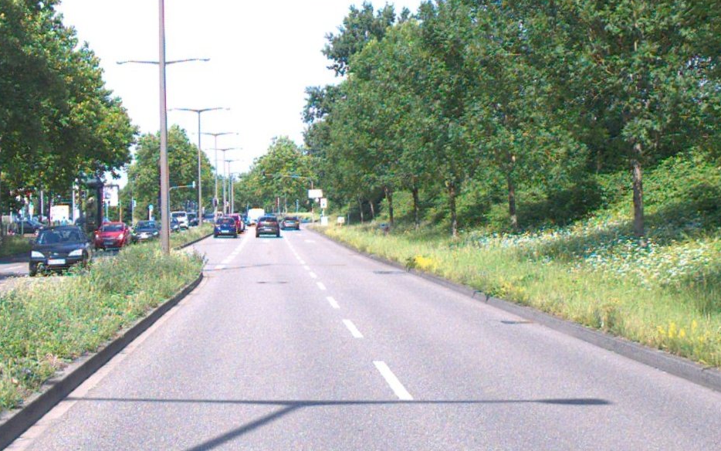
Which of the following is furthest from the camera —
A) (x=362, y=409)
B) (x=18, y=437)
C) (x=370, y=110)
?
(x=370, y=110)

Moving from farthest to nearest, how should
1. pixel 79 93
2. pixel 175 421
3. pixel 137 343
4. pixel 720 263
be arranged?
pixel 79 93 → pixel 720 263 → pixel 137 343 → pixel 175 421

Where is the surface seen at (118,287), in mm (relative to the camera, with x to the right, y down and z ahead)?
(-4195, 1029, 21458)

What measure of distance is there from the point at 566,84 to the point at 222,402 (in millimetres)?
20205

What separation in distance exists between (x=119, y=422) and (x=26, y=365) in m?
1.94

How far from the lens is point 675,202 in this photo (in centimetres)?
3847

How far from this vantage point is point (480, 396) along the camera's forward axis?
11.3 m

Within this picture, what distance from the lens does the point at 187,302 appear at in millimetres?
24250

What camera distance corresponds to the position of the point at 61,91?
2179 inches

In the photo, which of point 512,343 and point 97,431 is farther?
point 512,343

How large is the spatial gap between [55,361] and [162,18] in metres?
25.1

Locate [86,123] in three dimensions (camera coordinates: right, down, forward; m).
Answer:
(-15.02, -5.34, 67.65)

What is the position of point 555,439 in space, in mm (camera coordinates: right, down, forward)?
(1406, 1473, 9121)

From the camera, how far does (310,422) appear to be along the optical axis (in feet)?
32.1

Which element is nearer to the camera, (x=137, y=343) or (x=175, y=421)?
(x=175, y=421)

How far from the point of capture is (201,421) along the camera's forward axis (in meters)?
9.68

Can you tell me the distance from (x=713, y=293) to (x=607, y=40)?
12520mm

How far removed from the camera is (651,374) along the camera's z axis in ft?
43.3

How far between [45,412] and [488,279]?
17141 mm

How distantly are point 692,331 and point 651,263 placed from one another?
36.2 feet

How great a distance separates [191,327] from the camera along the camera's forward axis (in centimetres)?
1848

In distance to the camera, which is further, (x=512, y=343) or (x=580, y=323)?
(x=580, y=323)

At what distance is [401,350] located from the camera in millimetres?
15456
